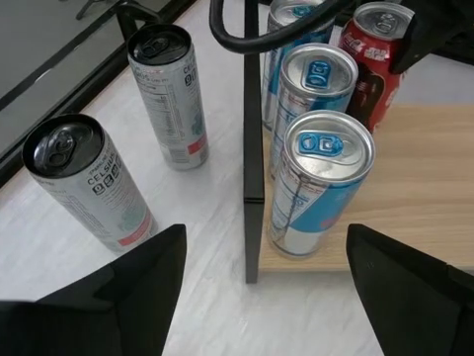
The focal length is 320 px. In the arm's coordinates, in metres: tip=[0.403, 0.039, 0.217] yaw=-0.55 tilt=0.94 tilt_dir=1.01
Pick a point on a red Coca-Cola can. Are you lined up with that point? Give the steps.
Red Coca-Cola can: at (373, 33)
Spot straight below the gripper: (244, 335)
Gap right in the picture ≈ 0.098 m
Gap up in the picture ≈ 0.187 m
Picture right, in the arm's axes = (cos(yaw), sin(yaw)) = (cos(-0.55), sin(-0.55)) = (0.853, -0.523)
Picture up, in the arm's axes = (-sin(yaw), cos(yaw)) = (0.523, 0.853)
Move = gap right × picture right + gap up × picture up = 0.098 × (0.853, -0.523) + 0.187 × (0.523, 0.853) = (0.181, 0.108) m
New position = tip + move = (0.403, 0.039) + (0.181, 0.108) = (0.584, 0.147) m
Distance to move = √(0.181² + 0.108²) = 0.211 m
Lined up (within 0.02 m)? 0.211 ≥ 0.02, so no
